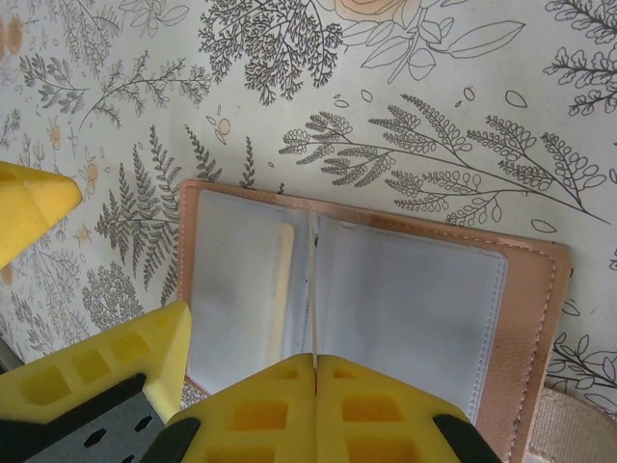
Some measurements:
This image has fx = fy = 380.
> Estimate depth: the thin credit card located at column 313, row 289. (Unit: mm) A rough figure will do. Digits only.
140
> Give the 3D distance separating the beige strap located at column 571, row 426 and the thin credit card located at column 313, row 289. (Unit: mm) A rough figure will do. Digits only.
87
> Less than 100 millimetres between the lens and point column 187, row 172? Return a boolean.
false
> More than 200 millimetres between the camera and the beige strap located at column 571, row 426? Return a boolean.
false
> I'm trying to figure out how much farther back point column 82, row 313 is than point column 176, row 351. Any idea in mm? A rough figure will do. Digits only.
140
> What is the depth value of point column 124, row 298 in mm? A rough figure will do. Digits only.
232
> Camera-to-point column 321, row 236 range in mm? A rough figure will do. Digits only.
142
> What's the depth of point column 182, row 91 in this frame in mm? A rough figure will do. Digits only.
188
